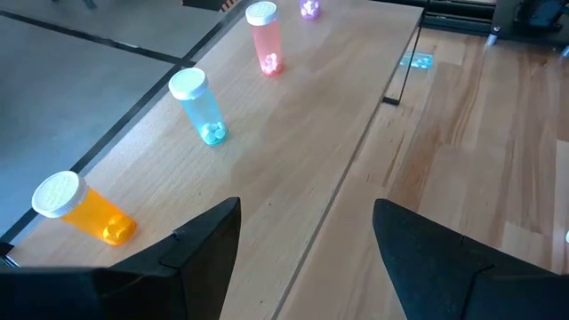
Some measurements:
For an observer way out past the salmon-red bottle at column 261, row 14 and the orange bottle at column 66, row 200, facing the camera, which would be the background object, the orange bottle at column 66, row 200 or the salmon-red bottle at column 261, row 14?

the orange bottle

Which way, left or right, should the orange bottle at column 66, row 200 be pushed, as seen from the camera, to bring it to the middle of the picture?

right

Suppose the cap at column 188, row 81 got nudged directly toward the orange bottle at column 66, row 200. Would it move to the right or left in the image?

left

Using a depth slice that isolates whichever of the salmon-red bottle at column 261, row 14 and the orange bottle at column 66, row 200 is nearer, would the slice contain the orange bottle at column 66, row 200?

yes

